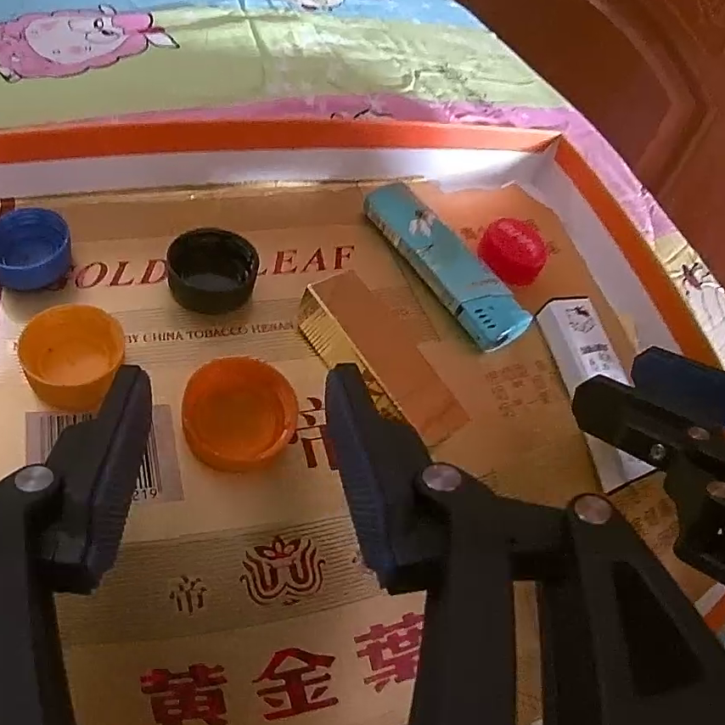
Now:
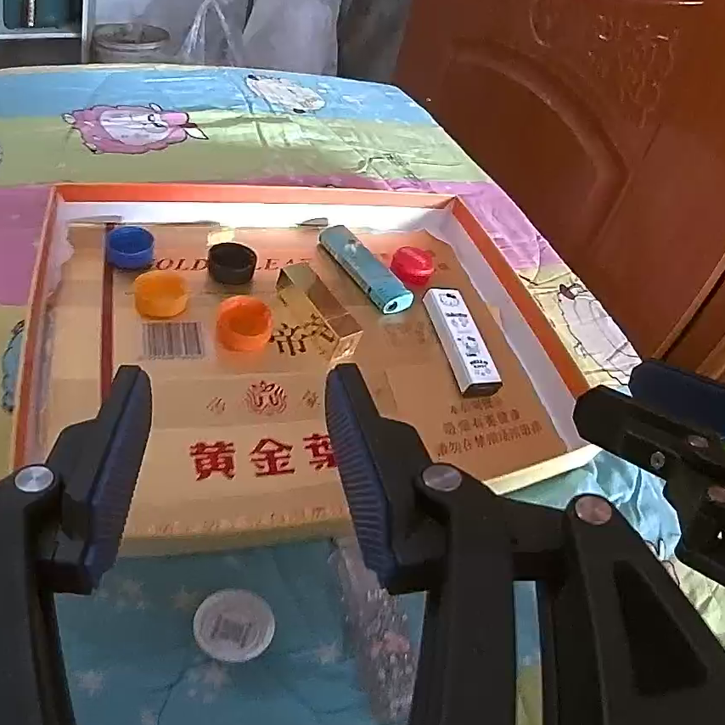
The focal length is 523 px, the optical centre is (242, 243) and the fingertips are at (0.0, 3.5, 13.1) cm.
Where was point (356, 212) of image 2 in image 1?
[414, 159]
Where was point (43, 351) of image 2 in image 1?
out of view
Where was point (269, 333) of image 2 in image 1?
[287, 423]
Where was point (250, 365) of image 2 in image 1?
[250, 500]
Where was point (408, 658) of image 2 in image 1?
out of view
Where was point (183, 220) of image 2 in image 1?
[129, 187]
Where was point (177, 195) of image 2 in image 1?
[117, 144]
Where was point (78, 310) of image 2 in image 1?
out of view
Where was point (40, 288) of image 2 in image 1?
out of view
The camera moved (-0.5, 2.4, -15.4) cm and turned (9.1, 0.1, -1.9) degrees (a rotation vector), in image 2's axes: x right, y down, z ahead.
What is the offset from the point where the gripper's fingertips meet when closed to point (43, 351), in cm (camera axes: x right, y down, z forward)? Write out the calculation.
Same point in image 1: out of view, so can't triangulate
Depth by eye: about 25.0 cm
Right of the camera: about -10.2 cm
Down from the camera: about 5.5 cm
From the fingertips = (right, down, depth) - fingertips = (-10.2, 5.5, 25.0) - (0.0, 3.5, 13.1) = (-10.2, 2.0, 11.9) cm
Between the fingers? no
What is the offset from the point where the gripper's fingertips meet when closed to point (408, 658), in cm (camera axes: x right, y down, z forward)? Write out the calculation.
Same point in image 1: out of view, so can't triangulate
Depth by eye: about 14.6 cm
Right of the camera: about 6.4 cm
Down from the camera: about 15.9 cm
From the fingertips = (right, down, depth) - fingertips = (6.4, 15.9, 14.6) - (0.0, 3.5, 13.1) = (6.4, 12.4, 1.5) cm
Between the fingers? no
